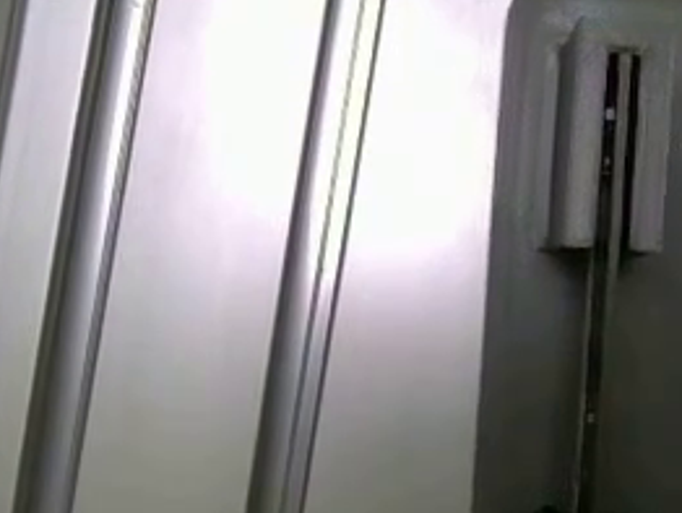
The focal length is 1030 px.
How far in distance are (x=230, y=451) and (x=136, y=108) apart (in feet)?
0.204

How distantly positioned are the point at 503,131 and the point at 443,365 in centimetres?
4.2

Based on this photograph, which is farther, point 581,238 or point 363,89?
point 363,89

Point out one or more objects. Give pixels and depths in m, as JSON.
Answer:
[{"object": "ram", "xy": [594, 290], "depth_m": 0.165}]

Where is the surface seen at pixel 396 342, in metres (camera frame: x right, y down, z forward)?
(0.010, 0.015, 0.180)

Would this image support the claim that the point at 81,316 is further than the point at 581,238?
Yes

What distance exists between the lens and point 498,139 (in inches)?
7.00

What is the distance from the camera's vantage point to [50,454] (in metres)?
0.186

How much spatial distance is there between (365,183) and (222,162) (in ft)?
0.083

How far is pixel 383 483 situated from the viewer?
0.179 metres

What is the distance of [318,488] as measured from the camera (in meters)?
0.180

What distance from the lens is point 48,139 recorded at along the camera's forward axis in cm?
18.6

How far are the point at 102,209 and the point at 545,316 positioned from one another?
7.9 cm

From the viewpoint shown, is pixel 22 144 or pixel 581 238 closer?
pixel 581 238

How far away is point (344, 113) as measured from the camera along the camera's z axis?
18.5 cm

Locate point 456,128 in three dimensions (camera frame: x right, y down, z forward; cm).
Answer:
(2.1, -2.2, 18.0)

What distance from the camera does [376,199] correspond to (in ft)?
0.592

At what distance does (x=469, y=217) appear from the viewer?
179mm
